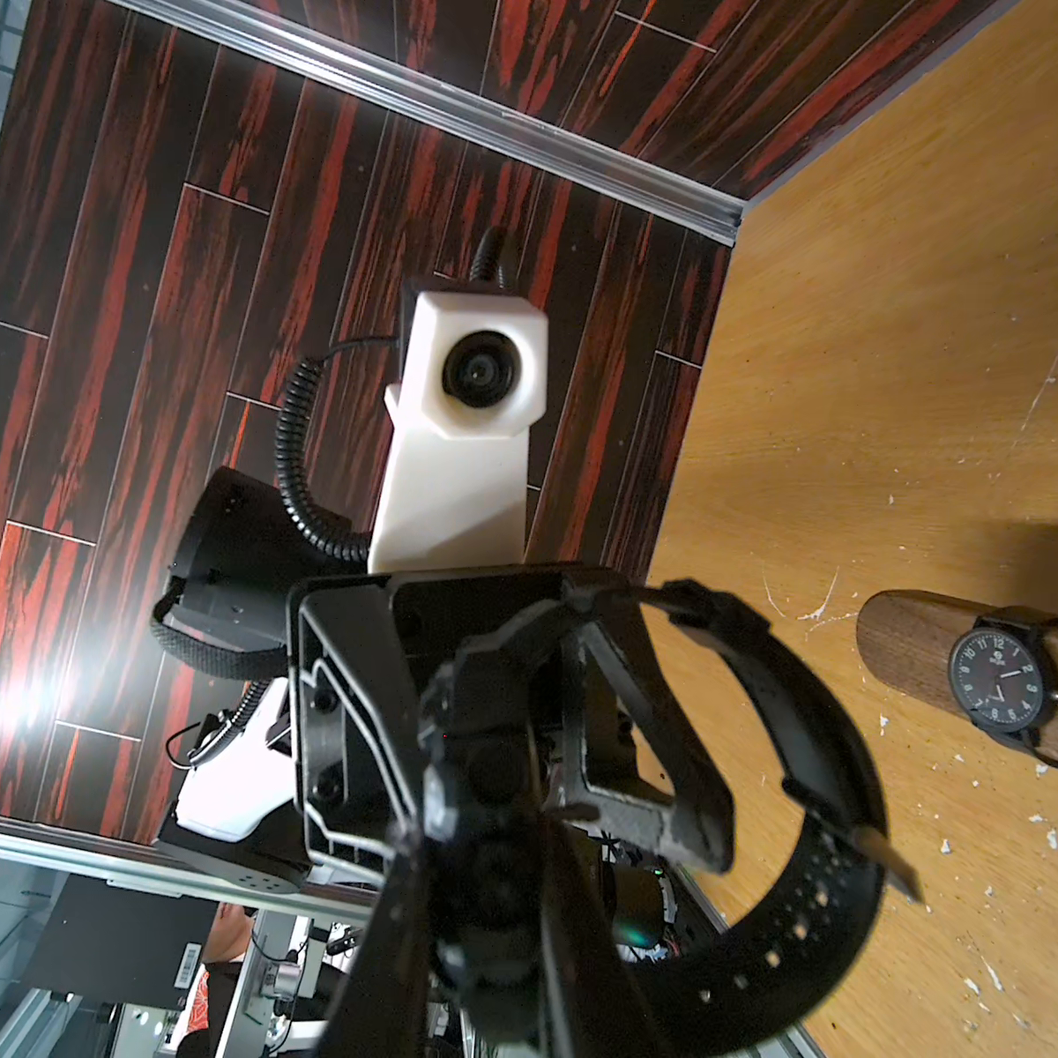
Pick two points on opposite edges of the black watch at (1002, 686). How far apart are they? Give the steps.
Actual size ~ 5.2 cm
Edge pixels: (991, 737), (1022, 607)
Apparent size = sqrt((1022 - 991)**2 + (737 - 607)**2) = 134 px
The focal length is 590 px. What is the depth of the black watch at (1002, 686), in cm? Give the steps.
Depth = focal length * actual size / apparent size = 590 * 5.2 / 134 = 22.9 cm
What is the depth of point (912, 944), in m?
0.343
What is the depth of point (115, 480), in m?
0.776
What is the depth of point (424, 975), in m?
0.069
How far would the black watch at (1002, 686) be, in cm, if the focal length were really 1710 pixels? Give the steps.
Depth = focal length * actual size / apparent size = 1710 * 5.2 / 134 = 66.4 cm
